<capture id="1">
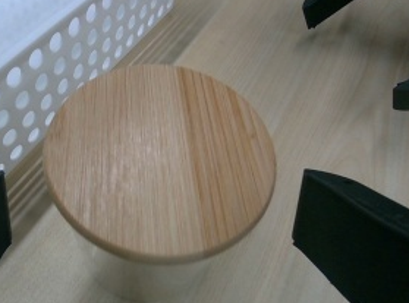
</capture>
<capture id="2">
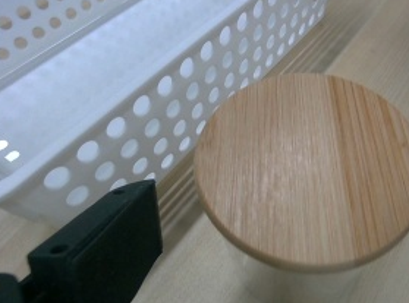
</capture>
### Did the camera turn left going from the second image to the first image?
no

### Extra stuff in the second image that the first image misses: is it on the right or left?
left

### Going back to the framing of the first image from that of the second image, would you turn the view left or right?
right

